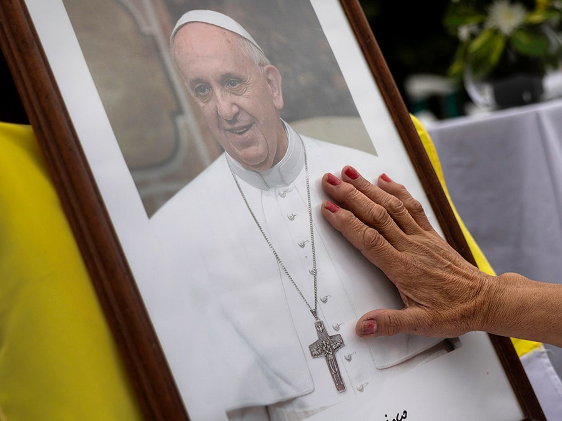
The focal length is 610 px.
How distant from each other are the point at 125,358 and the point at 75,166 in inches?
7.3

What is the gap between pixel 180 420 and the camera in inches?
22.0

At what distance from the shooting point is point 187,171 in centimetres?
66

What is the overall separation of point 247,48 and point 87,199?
297 millimetres

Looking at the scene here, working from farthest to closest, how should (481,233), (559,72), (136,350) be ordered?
(559,72), (481,233), (136,350)

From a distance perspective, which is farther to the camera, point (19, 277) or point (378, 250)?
point (378, 250)

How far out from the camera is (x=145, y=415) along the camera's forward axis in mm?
588

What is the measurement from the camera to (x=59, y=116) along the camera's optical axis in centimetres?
59

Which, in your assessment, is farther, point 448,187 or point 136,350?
point 448,187

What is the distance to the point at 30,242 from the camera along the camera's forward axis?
583mm

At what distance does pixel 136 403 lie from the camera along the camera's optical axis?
1.98 ft

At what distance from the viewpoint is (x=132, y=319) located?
57cm

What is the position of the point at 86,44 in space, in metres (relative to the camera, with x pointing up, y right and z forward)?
(0.17, -0.20, 0.63)

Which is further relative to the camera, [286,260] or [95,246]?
[286,260]

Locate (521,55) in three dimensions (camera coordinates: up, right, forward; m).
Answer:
(0.40, 0.62, 1.54)

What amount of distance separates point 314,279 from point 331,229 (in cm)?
7

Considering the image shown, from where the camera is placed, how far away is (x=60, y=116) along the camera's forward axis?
1.92ft

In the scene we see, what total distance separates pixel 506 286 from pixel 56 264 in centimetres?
54

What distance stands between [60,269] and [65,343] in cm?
7

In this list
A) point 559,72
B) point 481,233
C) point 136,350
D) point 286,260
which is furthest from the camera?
point 559,72

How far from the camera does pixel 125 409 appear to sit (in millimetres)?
588

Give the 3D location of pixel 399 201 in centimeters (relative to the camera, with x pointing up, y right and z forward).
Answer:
(1, 15, 77)

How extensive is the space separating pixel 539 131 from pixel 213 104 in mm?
871
